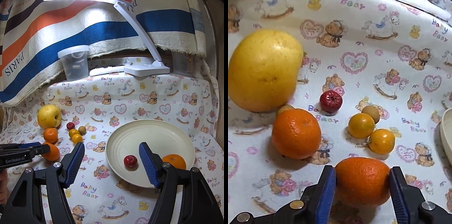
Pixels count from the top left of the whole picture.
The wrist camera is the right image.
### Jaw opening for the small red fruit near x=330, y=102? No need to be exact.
About 28 mm.

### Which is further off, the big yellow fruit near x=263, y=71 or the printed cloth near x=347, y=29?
The printed cloth.

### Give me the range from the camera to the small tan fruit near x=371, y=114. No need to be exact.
About 217 mm.

